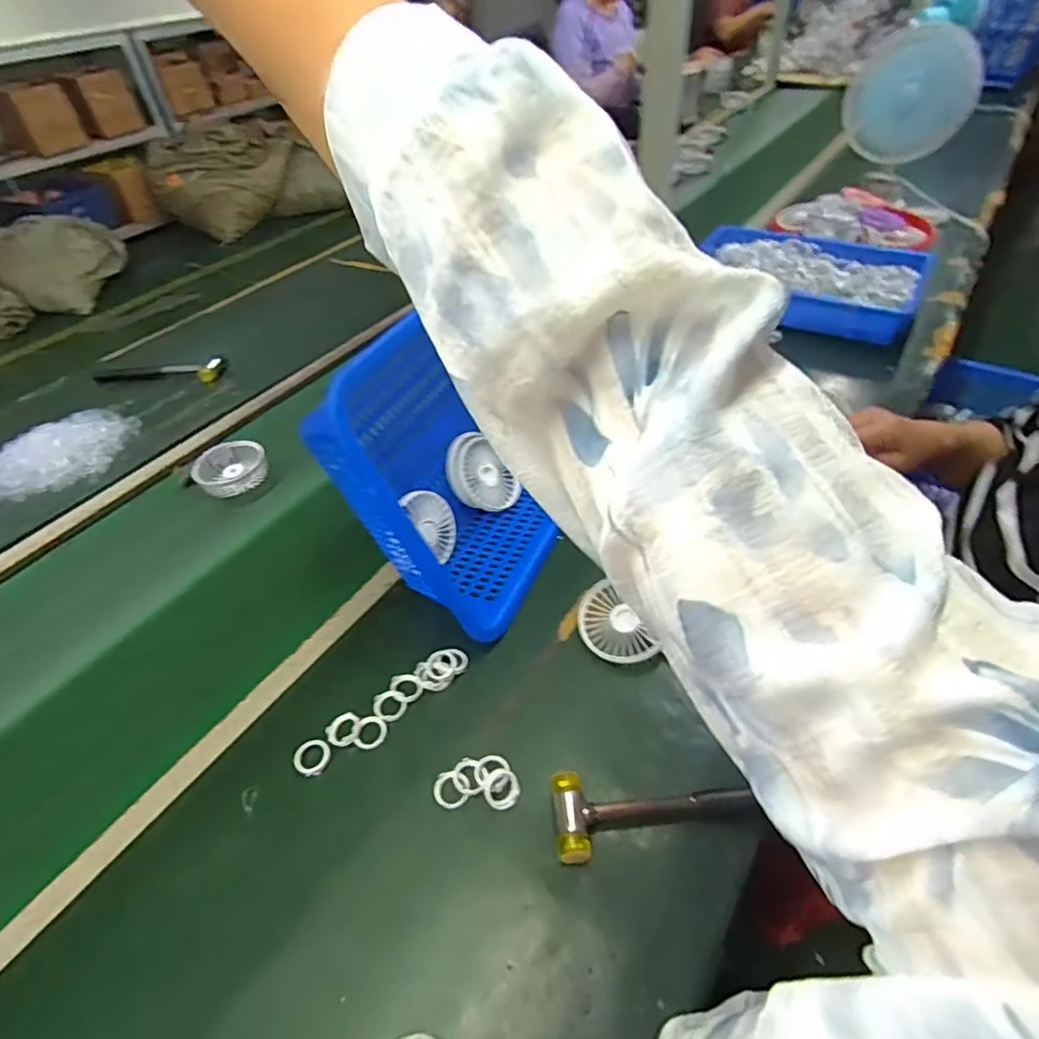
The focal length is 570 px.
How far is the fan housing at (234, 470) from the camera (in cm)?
78.5
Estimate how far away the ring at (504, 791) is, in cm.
46.6
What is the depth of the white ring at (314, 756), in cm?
49.9
